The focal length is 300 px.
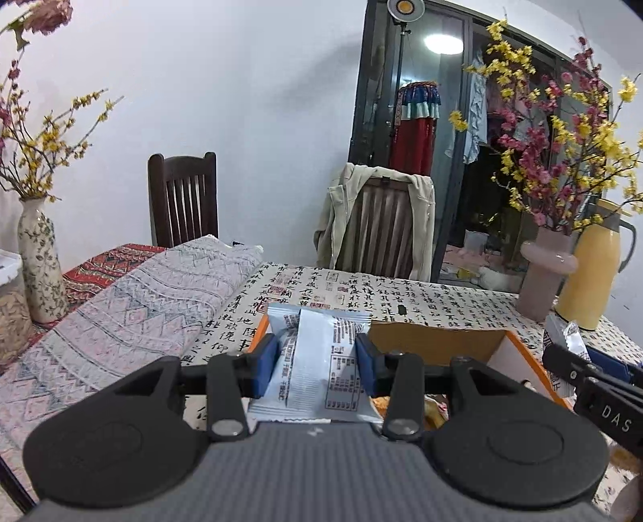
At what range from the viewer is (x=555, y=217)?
1.609ft

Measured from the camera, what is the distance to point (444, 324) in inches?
19.76

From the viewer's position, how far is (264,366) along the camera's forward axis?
110mm

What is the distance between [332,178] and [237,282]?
1.515 metres

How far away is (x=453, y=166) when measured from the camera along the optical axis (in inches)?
77.78

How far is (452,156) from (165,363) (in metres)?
2.435

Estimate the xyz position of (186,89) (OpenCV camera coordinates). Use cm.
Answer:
(-44.7, -60.5, 83.0)

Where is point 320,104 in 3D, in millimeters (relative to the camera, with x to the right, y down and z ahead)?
(27, -1029, 1718)

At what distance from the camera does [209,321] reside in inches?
16.51

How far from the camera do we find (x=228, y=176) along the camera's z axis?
1.353 m

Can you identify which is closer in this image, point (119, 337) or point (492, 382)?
point (492, 382)

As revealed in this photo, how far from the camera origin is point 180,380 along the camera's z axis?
8.6 centimetres

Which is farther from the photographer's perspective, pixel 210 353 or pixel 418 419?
pixel 210 353

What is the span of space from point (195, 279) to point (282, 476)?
50.4cm

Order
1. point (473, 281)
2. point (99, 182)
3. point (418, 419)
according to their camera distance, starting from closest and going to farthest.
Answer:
point (418, 419) < point (99, 182) < point (473, 281)

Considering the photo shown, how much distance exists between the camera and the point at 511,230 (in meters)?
3.148

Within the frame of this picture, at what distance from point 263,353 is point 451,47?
246.4 centimetres

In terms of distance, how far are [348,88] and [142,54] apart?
1.471 meters

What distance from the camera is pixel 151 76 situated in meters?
0.632

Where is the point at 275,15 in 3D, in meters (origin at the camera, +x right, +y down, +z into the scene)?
(-0.264, -1.610, 1.413)

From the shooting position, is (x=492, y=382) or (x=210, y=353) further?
(x=210, y=353)

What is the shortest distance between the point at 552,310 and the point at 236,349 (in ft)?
2.465

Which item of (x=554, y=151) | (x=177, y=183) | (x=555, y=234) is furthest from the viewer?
(x=177, y=183)
